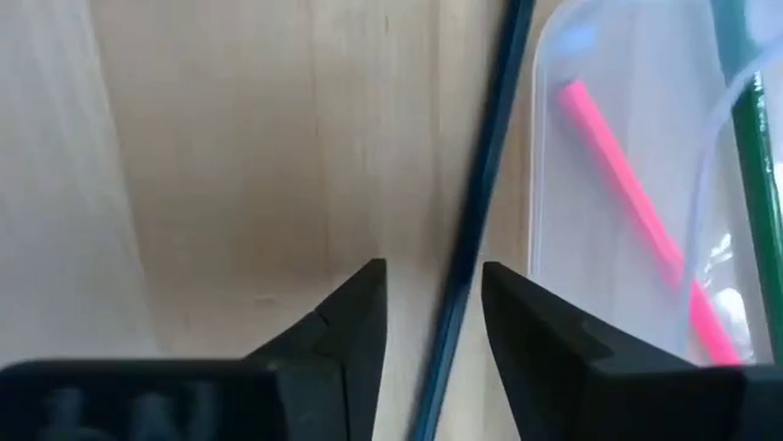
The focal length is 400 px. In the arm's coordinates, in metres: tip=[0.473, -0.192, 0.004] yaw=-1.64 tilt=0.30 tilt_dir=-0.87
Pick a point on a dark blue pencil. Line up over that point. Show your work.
Dark blue pencil: at (471, 233)
Spot straight below the gripper: (421, 280)
Gap right in the picture ≈ 0.015 m
Gap up in the picture ≈ 0.013 m
Picture right, in the arm's axes = (cos(yaw), sin(yaw)) = (cos(-1.64), sin(-1.64)) = (-0.069, -0.998)
Picture up, in the arm's axes = (-sin(yaw), cos(yaw)) = (0.998, -0.069)
Move = gap right × picture right + gap up × picture up = 0.015 × (-0.069, -0.998) + 0.013 × (0.998, -0.069) = (0.012, -0.016) m
New position = tip + move = (0.473, -0.192) + (0.012, -0.016) = (0.485, -0.208) m
Length of the move = √(0.012² + (-0.016)²) = 0.02000 m
Lined up to begin with (within 0.02 m)? 0.02000 ≥ 0.02, so no
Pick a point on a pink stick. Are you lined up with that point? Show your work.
Pink stick: at (636, 214)
Spot straight below the gripper: (421, 280)
Gap right in the picture ≈ 0.073 m
Gap up in the picture ≈ 0.017 m
Picture right, in the arm's axes = (cos(yaw), sin(yaw)) = (cos(-1.64), sin(-1.64)) = (-0.069, -0.998)
Picture up, in the arm's axes = (-sin(yaw), cos(yaw)) = (0.998, -0.069)
Move = gap right × picture right + gap up × picture up = 0.073 × (-0.069, -0.998) + 0.017 × (0.998, -0.069) = (0.012, -0.074) m
New position = tip + move = (0.473, -0.192) + (0.012, -0.074) = (0.485, -0.266) m
Length of the move = √(0.012² + (-0.074)²) = 0.075 m
Lined up (within 0.02 m)? 0.075 ≥ 0.02, so no
